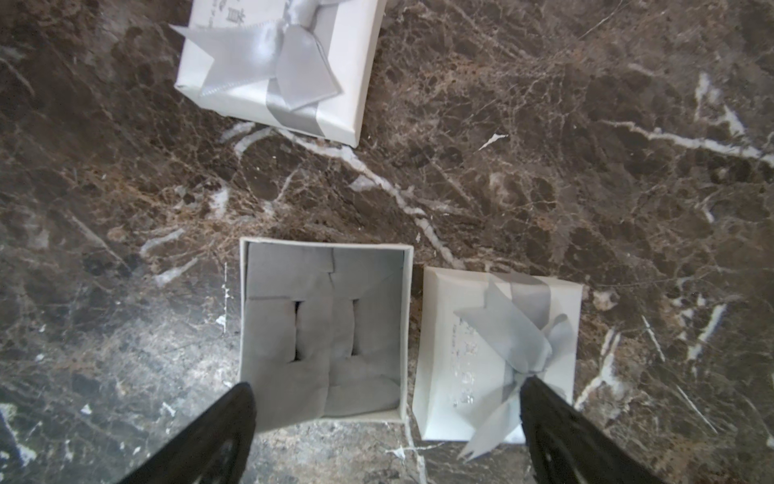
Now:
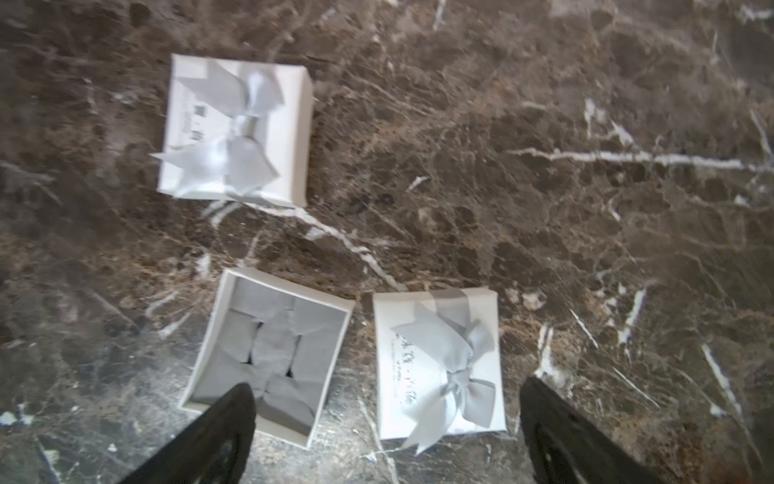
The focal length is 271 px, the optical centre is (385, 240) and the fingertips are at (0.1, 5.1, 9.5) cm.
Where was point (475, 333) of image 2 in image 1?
[556, 330]
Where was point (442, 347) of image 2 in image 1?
[512, 340]
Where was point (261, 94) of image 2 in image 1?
out of view
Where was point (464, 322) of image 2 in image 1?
[541, 315]
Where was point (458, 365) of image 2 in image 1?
[533, 365]
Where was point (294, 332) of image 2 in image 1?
[346, 297]
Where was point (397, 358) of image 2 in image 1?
[457, 347]
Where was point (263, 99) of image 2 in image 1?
out of view
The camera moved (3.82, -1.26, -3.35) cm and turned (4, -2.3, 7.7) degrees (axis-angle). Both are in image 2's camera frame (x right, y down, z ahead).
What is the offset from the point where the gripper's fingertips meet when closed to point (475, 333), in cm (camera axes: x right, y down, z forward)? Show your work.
Match in image 1: (556, 330)
Lens distortion: small
Corrected for the turn = (556, 330) rotated by (-4, 2.3, -7.7) degrees = (588, 328)
Shift in x = 588 - 475 = 113 px
Pixels from centre = 588 - 385 = 203 px
Depth = (focal length · move right - pixels from centre · move ahead) / shift = (271 · 3.82 - 203 · (-3.35)) / 113 = (1035.22 - (-680.05)) / 113 = 1715.27 / 113 = 15.2 cm
Right of the camera ≈ 5.0 cm
Down from the camera ≈ 4.9 cm
From the fingertips = (right, down, depth) - fingertips = (5.0, 4.9, 15.2) - (0.1, 5.1, 9.5) = (4.9, -0.2, 5.7) cm
Would the fingertips close on that exact spot? no
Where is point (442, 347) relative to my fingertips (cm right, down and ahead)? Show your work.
Match in image 1: (512, 340)
Lens distortion: small
Corrected for the turn = (512, 340) rotated by (-4, 2.3, -7.7) degrees = (543, 345)
Shift in x = 543 - 442 = 101 px
Pixels from centre = 543 - 385 = 158 px
Depth = (focal length · move right - pixels from centre · move ahead) / shift = (271 · 3.82 - 158 · (-3.35)) / 101 = (1035.22 - (-529.3)) / 101 = 1564.52 / 101 = 15.5 cm
Right of the camera ≈ 3.2 cm
Down from the camera ≈ 5.7 cm
From the fingertips = (right, down, depth) - fingertips = (3.2, 5.7, 15.5) - (0.1, 5.1, 9.5) = (3.1, 0.6, 6.0) cm
Would the fingertips close on that exact spot? no
